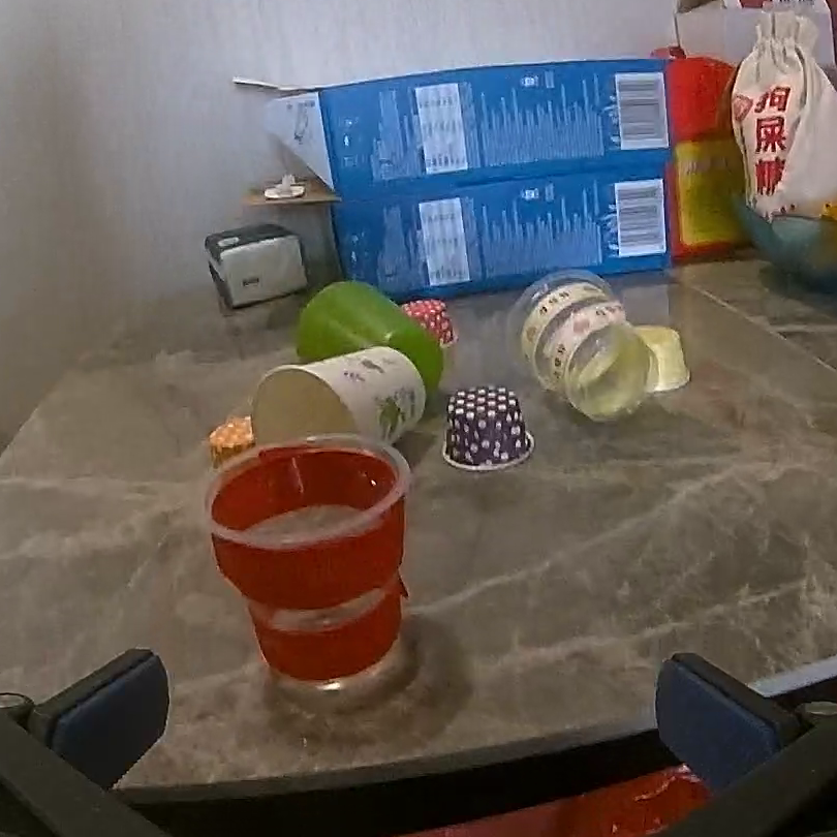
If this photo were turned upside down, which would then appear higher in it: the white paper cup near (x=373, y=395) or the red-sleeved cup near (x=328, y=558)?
the red-sleeved cup
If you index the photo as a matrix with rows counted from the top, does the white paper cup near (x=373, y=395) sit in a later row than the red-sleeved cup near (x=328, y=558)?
no
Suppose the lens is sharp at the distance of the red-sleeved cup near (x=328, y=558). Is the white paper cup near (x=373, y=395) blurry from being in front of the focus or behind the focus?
behind the focus
